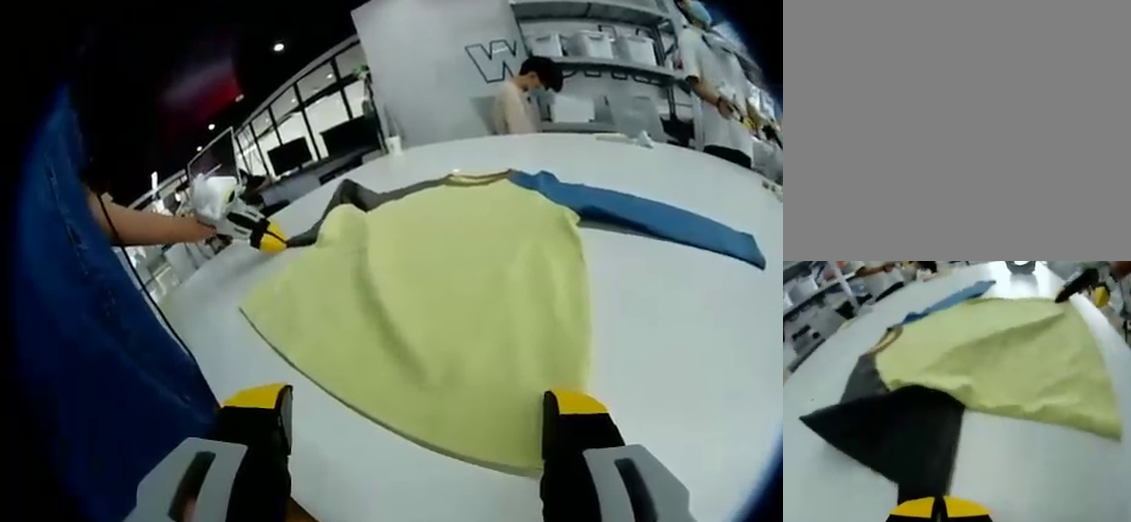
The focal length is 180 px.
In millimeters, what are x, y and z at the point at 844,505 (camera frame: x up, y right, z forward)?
(-108, -108, 123)

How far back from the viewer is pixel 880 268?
1237mm

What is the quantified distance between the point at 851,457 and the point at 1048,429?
0.204 m

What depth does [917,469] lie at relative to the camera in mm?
133

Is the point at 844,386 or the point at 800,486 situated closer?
the point at 800,486

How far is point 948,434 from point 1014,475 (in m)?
0.068

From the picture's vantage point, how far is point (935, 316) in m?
0.401

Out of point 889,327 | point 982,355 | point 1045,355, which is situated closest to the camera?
point 1045,355

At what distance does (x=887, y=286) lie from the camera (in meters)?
1.375

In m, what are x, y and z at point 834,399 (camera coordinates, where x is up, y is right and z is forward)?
(-0.007, -0.220, 0.271)

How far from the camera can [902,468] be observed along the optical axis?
0.136 metres

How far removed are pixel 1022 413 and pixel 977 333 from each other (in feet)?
0.576

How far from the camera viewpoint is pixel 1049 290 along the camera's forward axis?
43.6cm

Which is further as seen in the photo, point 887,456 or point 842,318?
point 842,318

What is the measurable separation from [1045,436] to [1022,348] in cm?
13.2

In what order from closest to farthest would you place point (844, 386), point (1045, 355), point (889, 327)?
point (1045, 355), point (844, 386), point (889, 327)

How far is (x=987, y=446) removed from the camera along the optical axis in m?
0.142

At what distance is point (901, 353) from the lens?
30.0cm

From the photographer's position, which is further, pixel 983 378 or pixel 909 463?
pixel 983 378

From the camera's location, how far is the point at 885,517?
0.111 m

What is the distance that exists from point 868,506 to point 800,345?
2.765 metres

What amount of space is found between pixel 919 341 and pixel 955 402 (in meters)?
0.182

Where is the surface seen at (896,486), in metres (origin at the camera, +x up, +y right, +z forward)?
(-0.080, -0.051, 0.132)
